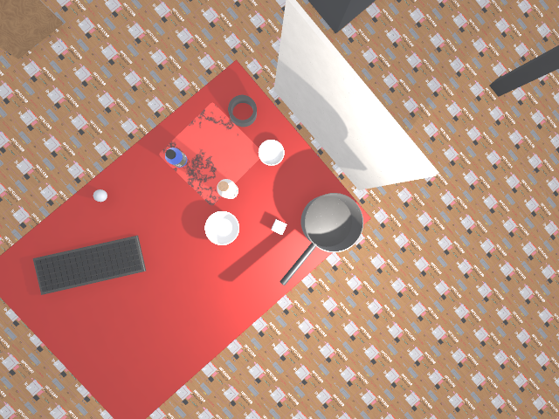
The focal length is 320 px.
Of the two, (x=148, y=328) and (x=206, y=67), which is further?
(x=206, y=67)

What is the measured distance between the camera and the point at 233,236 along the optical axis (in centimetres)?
112.8

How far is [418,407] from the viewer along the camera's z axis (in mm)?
1945

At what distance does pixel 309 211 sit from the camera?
116.5 centimetres

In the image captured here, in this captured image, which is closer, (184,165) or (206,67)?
(184,165)

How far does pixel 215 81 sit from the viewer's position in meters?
1.145

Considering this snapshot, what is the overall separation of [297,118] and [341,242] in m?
0.988

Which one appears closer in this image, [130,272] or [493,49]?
[130,272]

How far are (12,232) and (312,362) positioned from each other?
1877mm

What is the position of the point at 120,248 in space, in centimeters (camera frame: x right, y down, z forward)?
(-55.8, 13.6, 110.9)

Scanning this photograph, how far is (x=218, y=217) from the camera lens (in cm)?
113.6

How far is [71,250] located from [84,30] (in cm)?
141.5

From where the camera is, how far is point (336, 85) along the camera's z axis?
120.5 cm

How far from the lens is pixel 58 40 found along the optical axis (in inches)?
70.76

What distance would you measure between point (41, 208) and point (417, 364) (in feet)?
7.869

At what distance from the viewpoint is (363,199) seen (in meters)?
1.920

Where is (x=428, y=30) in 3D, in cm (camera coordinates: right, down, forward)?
(91.7, -110.5, 194.7)

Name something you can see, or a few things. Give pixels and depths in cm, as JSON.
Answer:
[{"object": "keyboard", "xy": [89, 264], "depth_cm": 110.1}, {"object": "bottle", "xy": [225, 188], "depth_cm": 91.8}, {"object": "bowl", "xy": [222, 228], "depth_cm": 114.3}]
